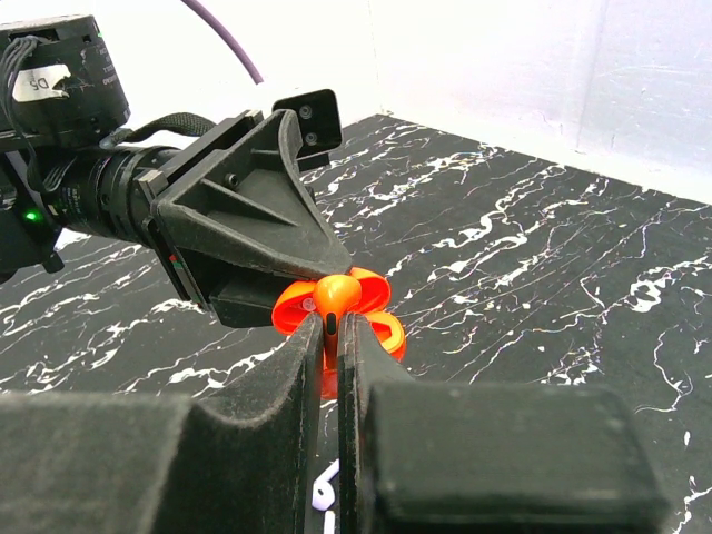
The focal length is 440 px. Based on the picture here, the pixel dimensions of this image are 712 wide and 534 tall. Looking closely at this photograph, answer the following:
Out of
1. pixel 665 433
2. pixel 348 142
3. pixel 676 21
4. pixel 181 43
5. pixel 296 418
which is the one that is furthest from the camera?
pixel 348 142

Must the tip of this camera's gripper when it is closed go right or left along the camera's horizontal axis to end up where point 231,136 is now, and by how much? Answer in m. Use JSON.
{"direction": "left", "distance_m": 0.057}

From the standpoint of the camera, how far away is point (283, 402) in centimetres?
7.1

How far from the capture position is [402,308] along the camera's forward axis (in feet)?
1.294

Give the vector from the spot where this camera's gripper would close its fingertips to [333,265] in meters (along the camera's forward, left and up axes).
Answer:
(0.019, 0.001, 0.019)

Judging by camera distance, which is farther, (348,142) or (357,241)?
(348,142)

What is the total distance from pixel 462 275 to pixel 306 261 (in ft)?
0.910

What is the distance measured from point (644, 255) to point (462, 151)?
0.306 metres

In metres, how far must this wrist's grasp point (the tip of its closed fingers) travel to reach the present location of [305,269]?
0.028

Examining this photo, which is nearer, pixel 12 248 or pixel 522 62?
pixel 12 248

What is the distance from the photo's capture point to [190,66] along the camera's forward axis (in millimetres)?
617

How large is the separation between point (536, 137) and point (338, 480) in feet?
1.757

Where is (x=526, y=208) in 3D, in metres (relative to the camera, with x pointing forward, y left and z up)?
(0.497, -0.193, 0.071)

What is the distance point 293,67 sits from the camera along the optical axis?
710 mm

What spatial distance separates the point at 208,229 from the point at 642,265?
0.390 meters

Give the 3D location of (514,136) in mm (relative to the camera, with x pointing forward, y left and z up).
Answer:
(636, -230, 197)

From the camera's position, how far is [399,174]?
2.005 ft

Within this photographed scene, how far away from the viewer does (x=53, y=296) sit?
1.609ft

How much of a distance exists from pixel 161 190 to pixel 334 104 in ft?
0.440

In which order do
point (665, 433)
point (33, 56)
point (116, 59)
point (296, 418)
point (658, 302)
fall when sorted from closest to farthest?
point (296, 418) < point (33, 56) < point (665, 433) < point (658, 302) < point (116, 59)

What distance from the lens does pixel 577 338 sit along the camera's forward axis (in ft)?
1.118

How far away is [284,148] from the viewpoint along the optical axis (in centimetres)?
21.3

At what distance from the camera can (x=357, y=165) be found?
25.77 inches

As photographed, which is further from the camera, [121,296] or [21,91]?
[121,296]

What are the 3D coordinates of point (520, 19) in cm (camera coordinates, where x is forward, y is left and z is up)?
(56.1, -21.1, 32.6)

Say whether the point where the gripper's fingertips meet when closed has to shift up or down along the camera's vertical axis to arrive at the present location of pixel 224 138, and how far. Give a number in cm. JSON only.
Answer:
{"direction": "up", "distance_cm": 8.4}
